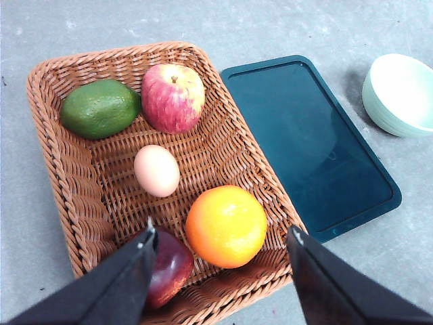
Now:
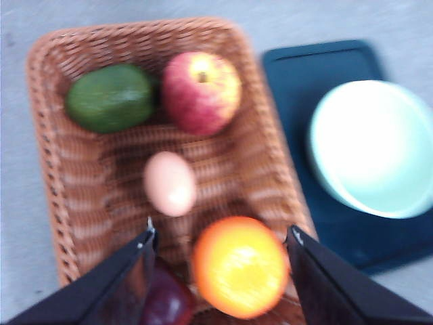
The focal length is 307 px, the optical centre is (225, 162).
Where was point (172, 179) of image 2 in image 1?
[159, 162]
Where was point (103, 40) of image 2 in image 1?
[88, 64]
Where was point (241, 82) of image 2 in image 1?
[205, 87]
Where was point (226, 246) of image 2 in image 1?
[214, 205]
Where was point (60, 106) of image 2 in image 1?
[56, 117]
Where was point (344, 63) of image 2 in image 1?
[288, 73]
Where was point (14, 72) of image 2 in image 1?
[9, 105]
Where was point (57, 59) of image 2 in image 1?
[51, 81]
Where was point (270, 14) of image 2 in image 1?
[222, 44]
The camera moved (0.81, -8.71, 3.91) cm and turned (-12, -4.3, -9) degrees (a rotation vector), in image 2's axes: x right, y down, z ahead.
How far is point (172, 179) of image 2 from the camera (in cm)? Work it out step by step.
Match in image 1: (159, 162)
Lens distortion: small
With the camera's turn undone = (159, 162) rotated by (12, 4.3, 9) degrees = (187, 89)
Parallax in y = 89 − 179 = -90 px
Pixels from centre = 89 − 162 = -73 px
Depth = (focal length × move down − pixels from centre × move ahead) ÷ parallax = (307 × (-8.71) − (-73) × 3.91) ÷ (-90) = (-2673.97 − (-285.43)) ÷ (-90) = -2388.54 ÷ (-90) = 26.5 cm
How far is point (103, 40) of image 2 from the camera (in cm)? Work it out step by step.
Match in image 1: (88, 64)
Lens distortion: small
With the camera's turn undone = (88, 64) rotated by (12, 4.3, 9) degrees = (126, -29)
Parallax in y = -29 − 40 = -69 px
Pixels from centre = -29 − 162 = -191 px
Depth = (focal length × move down − pixels from centre × move ahead) ÷ parallax = (307 × (-8.71) − (-191) × 3.91) ÷ (-69) = (-2673.97 − (-746.81)) ÷ (-69) = -1927.16 ÷ (-69) = 27.9 cm
